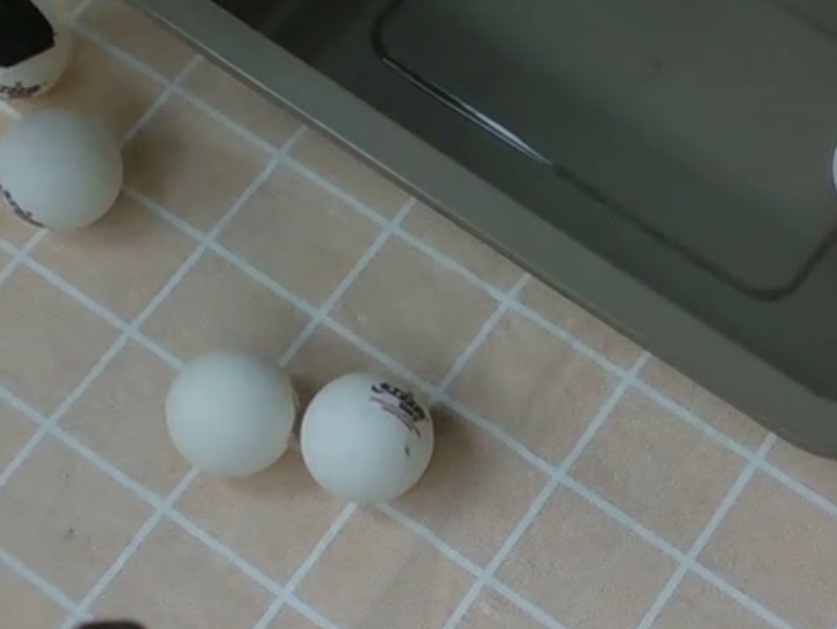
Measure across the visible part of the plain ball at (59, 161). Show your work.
Real size: about 3.8 cm
Opposite edges: (47, 226), (70, 111)
Size in the image = sqrt((70 - 47)^2 + (226 - 111)^2) = 117 px
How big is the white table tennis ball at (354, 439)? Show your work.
Real size: about 3.9 cm
Opposite edges: (301, 439), (431, 439)
Size in the image = 431 - 301 = 130 px
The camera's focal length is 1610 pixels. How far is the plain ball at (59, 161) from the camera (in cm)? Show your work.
Distance from the camera = focal length * real size / size in the image = 1610 * 3.8 / 117 = 52.3 cm
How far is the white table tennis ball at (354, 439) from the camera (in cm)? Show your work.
Distance from the camera = focal length * real size / size in the image = 1610 * 3.9 / 130 = 48.3 cm
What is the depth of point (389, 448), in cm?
47.4
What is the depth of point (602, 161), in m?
0.550
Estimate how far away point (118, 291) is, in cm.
53.6
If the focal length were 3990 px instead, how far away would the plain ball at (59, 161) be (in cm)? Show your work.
Distance from the camera = focal length * real size / size in the image = 3990 * 3.8 / 117 = 129.6 cm
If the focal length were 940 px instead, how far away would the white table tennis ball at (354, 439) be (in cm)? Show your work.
Distance from the camera = focal length * real size / size in the image = 940 * 3.9 / 130 = 28.2 cm
